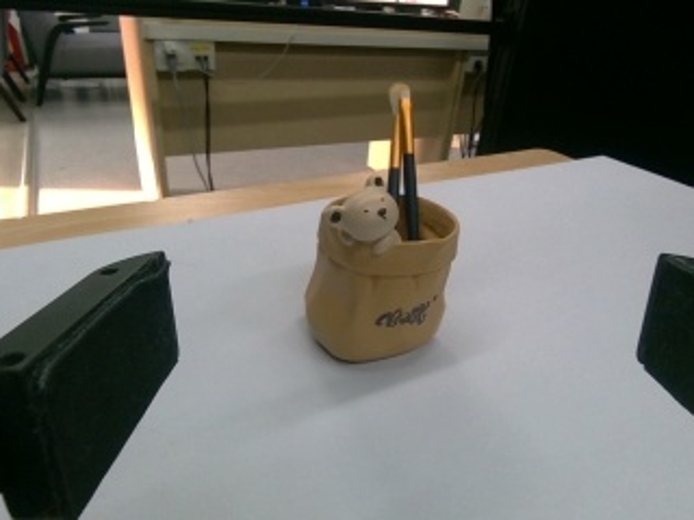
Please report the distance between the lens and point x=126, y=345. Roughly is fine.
The distance between the lens and point x=126, y=345 is 7 cm.

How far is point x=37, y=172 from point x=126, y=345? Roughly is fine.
The straight-line distance between point x=37, y=172 and point x=126, y=345 is 256 cm.

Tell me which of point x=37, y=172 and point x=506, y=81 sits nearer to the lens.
Between point x=37, y=172 and point x=506, y=81, the lens is nearest to point x=506, y=81.

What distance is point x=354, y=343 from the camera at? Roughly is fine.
Point x=354, y=343 is at a depth of 26 cm.

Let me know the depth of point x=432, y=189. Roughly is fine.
Along the camera's viewing axis, point x=432, y=189 is 51 cm out.

